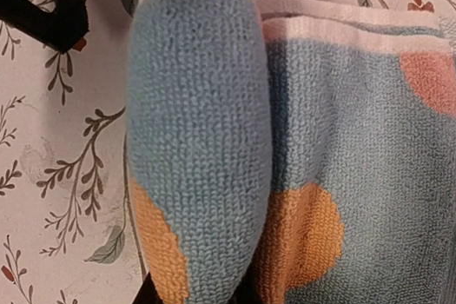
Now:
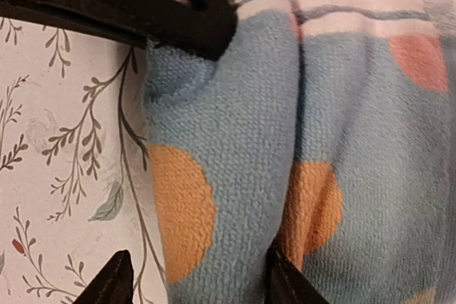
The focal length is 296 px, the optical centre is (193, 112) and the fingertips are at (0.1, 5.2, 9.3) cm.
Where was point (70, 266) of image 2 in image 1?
[63, 301]
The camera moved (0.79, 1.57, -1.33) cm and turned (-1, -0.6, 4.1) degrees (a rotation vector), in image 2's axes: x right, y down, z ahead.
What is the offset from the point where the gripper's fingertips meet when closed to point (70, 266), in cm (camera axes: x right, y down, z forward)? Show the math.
Match in image 1: (63, 301)
Lens distortion: too large to triangulate
Depth by eye ≈ 13.4 cm
Right of the camera ≈ -6.5 cm
Down from the camera ≈ 8.2 cm
Offset = (right, down, depth) − fingertips = (-6.5, 8.2, 13.4) − (0.1, 5.2, 9.3) = (-6.6, 3.0, 4.1) cm
Between the fingers? no
